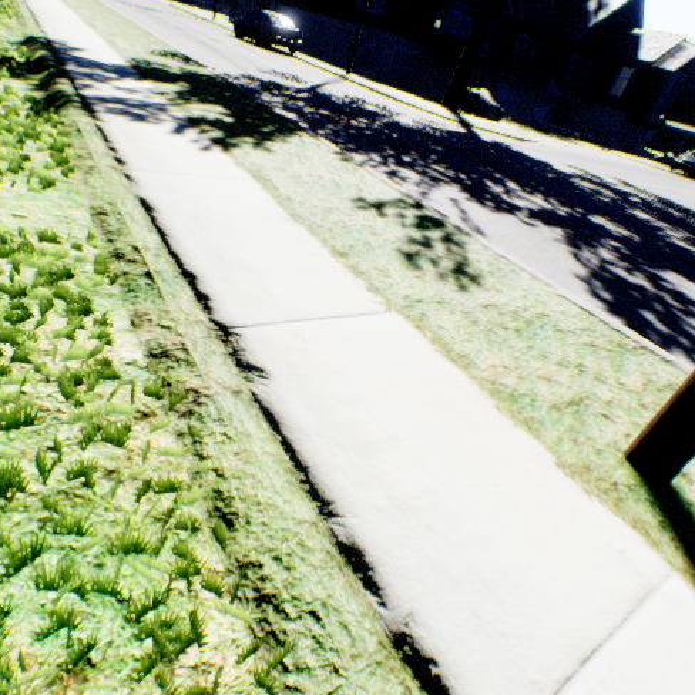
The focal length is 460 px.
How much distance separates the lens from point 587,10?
32.5 meters

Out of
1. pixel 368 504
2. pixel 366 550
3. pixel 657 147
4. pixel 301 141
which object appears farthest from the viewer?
pixel 657 147

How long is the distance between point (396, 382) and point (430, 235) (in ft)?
8.03

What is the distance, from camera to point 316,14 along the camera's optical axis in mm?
30673

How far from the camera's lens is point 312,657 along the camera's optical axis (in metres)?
1.28

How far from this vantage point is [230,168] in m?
4.32

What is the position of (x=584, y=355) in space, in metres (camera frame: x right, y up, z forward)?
(1.60, -0.04, 3.16)

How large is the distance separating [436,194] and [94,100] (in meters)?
4.46

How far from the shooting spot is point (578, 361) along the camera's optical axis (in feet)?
10.1

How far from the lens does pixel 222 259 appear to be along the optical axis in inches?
110

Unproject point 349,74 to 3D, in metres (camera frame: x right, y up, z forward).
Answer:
(0.10, 13.25, 21.00)

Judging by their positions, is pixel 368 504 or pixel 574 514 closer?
pixel 368 504

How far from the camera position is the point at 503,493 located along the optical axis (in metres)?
1.92

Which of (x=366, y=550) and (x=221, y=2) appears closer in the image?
(x=366, y=550)

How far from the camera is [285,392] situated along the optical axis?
2.01m

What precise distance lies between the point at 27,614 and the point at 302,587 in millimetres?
715

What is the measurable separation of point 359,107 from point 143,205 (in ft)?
35.6

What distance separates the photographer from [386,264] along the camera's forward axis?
137 inches

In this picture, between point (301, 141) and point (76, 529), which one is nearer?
point (76, 529)

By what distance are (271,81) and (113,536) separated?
1296 centimetres

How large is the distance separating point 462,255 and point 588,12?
134 ft

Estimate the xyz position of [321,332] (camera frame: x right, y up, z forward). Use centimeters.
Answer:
(-15, 9, 247)

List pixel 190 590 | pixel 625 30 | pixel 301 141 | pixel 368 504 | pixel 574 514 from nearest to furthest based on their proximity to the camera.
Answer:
pixel 190 590 < pixel 368 504 < pixel 574 514 < pixel 301 141 < pixel 625 30
